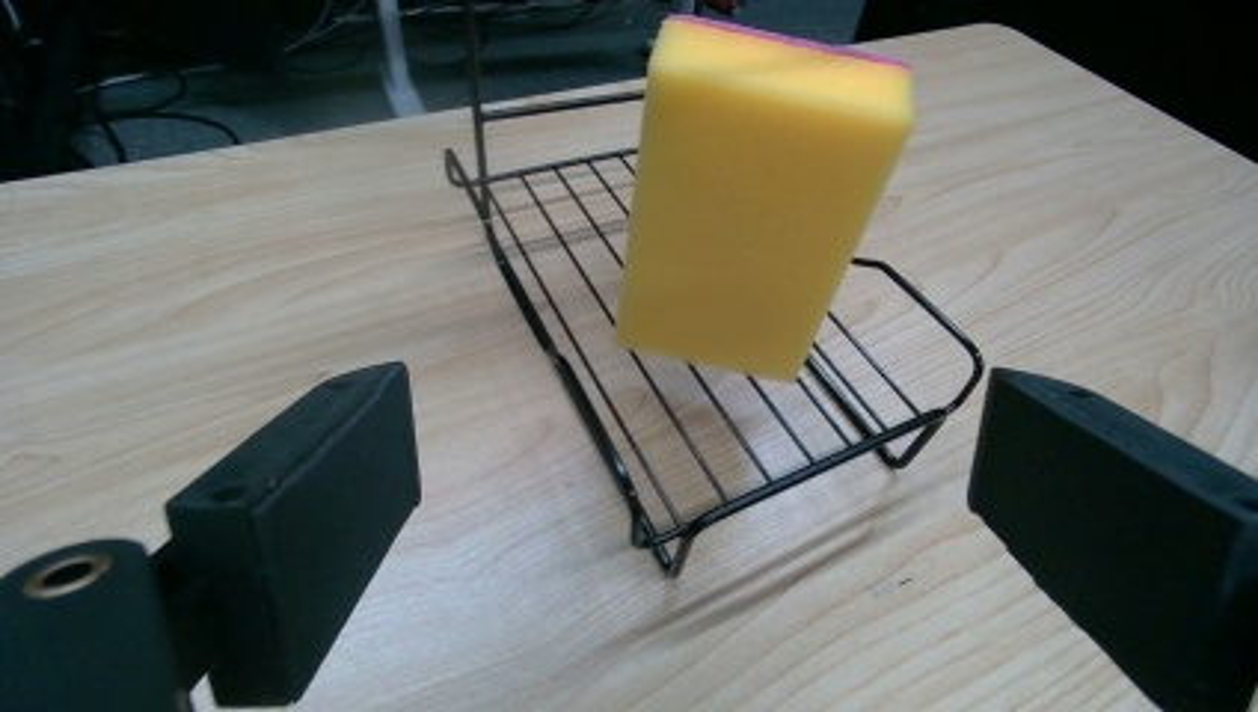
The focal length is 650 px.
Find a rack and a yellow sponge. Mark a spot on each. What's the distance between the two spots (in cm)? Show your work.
Rack: at (710, 437), depth ≈ 26.3 cm
Yellow sponge: at (778, 111), depth ≈ 16.2 cm
Gap across the image ≈ 9.5 cm
Depth gap = 26.3 - 16.2 = 10.1 cm
Straight-line distance = √(gap across the image² + depth gap²) = √(9.5² + 10.1²) = 13.9 cm
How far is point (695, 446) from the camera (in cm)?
26.0
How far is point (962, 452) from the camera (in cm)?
27.2
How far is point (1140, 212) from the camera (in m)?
0.406
